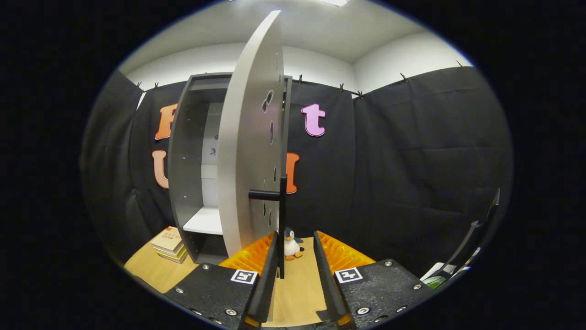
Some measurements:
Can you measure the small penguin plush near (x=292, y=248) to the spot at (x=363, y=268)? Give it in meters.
roughly 0.746 meters
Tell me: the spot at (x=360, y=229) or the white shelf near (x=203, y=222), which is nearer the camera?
The white shelf near (x=203, y=222), by the look of it.
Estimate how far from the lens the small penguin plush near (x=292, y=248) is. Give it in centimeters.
The depth is 69.4 centimeters.
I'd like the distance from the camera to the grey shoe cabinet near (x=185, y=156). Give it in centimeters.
The depth is 44.1 centimeters.
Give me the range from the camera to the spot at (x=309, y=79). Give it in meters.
That's 1.057 meters.
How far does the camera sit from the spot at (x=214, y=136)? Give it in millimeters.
650 millimeters.
